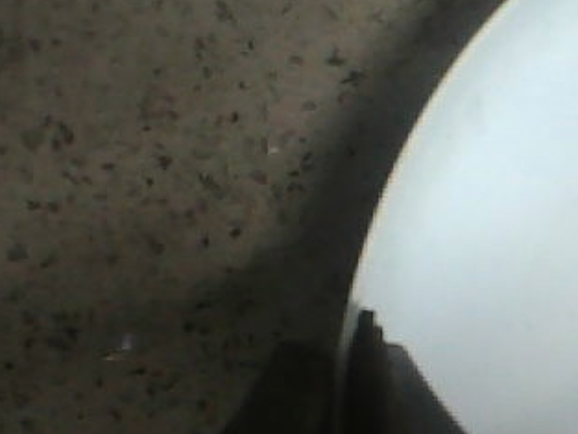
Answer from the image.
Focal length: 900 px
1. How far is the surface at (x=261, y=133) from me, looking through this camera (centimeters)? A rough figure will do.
15 cm
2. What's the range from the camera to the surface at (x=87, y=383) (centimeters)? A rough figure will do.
14 cm
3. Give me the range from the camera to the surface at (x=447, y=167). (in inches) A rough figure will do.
6 in
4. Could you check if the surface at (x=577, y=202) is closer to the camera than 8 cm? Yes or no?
No
